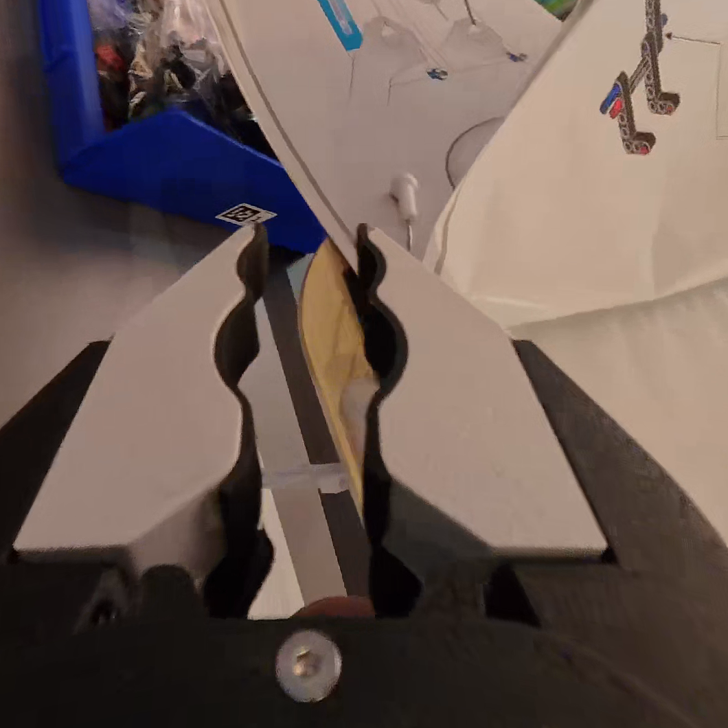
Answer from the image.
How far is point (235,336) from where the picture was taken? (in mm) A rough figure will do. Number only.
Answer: 97
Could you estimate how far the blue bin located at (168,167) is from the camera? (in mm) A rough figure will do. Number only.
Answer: 300
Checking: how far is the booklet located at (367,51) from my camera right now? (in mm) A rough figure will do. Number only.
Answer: 240
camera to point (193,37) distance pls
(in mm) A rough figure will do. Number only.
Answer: 307
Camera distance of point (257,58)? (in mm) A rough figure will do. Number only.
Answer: 226
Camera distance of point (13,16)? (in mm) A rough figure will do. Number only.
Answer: 296
